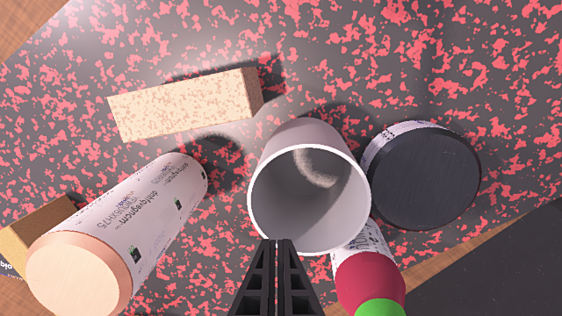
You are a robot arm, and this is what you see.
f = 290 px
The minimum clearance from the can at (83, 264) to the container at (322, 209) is 0.052 metres.
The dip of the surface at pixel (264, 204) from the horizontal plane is 90 degrees.
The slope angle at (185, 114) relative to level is 0 degrees.
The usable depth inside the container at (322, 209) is 0.082 metres.
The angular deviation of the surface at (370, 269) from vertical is 23 degrees.
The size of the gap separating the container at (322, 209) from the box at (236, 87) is 0.022 metres.
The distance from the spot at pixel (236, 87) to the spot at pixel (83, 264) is 0.118 metres.
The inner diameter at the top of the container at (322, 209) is 0.068 metres.
